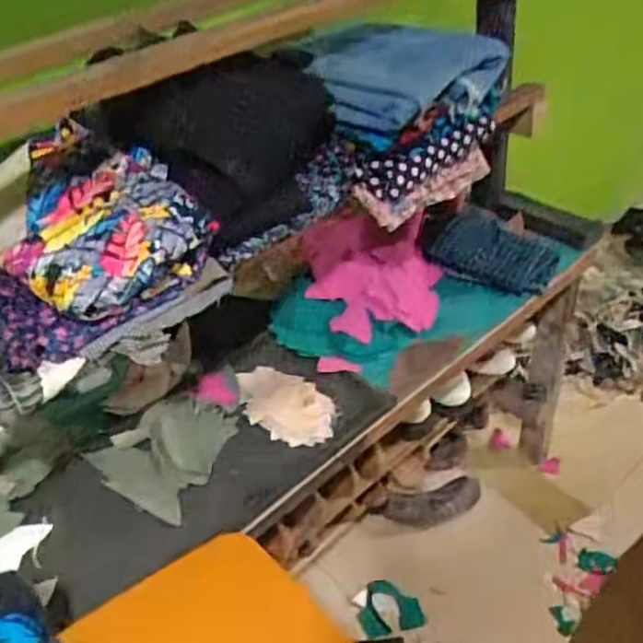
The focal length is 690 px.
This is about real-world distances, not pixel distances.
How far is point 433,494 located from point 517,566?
218 millimetres

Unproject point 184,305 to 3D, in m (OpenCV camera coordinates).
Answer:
(-0.137, -0.016, 0.686)

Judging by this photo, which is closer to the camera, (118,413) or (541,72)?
(118,413)

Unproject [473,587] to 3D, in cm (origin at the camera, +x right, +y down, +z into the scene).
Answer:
(30.6, 53.3, 137.4)

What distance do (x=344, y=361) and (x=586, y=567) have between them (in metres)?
0.77

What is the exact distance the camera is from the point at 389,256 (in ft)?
3.69

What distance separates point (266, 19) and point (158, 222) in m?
0.25

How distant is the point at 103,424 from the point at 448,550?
81.2 centimetres

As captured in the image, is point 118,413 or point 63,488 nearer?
point 63,488

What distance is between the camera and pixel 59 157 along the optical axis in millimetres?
733

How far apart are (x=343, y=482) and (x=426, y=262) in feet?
1.25

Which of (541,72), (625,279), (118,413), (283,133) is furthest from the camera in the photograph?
(625,279)

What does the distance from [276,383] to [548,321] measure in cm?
64.2

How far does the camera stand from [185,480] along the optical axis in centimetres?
81.3

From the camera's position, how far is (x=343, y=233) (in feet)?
3.71

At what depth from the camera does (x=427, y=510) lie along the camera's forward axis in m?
1.43

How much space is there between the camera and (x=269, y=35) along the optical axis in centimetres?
73.3

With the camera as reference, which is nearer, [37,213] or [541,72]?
[37,213]

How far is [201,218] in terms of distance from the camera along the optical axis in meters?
0.66

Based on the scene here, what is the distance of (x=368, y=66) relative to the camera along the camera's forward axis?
2.679 ft

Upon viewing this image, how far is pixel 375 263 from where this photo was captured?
1.11 metres

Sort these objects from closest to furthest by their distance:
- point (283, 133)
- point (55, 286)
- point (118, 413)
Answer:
point (55, 286) < point (283, 133) < point (118, 413)

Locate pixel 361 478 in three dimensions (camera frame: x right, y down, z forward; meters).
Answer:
(0.065, 0.255, 1.112)
